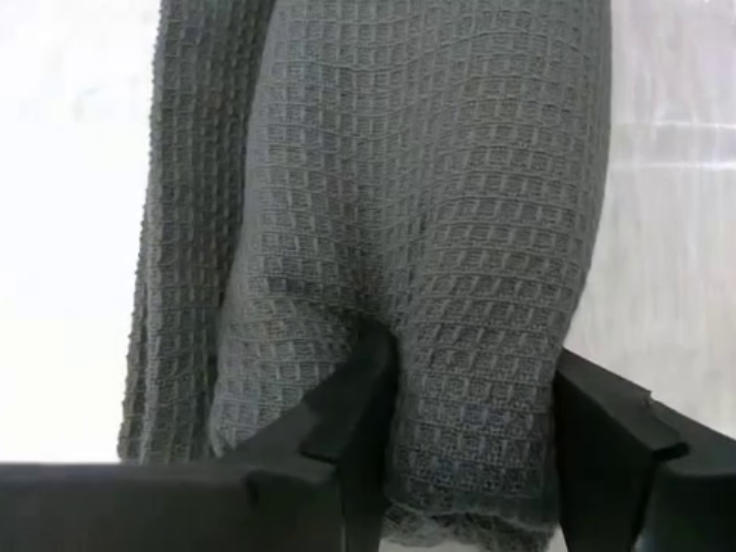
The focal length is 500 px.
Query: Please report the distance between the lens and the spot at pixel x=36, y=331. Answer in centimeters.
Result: 12.4
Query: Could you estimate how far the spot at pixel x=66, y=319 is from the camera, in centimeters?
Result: 12.5
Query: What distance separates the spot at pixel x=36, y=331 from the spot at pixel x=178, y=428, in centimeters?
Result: 4.6
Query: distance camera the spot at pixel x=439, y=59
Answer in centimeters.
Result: 9.3
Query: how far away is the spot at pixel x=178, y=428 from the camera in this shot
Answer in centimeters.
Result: 10.7
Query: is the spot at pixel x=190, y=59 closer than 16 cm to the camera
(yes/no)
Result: yes
